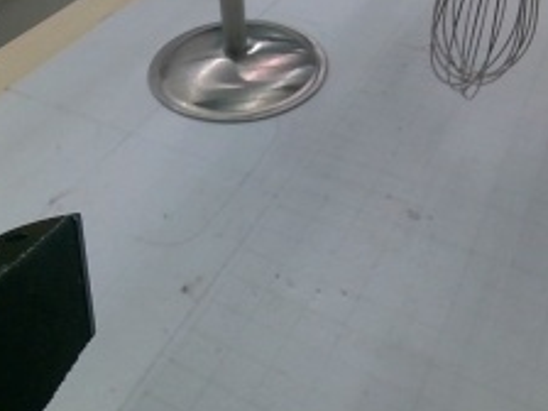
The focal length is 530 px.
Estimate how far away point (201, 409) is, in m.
0.26
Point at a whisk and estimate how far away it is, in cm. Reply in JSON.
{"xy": [488, 1], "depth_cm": 52.0}
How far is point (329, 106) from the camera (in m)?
0.41
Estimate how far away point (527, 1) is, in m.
0.52
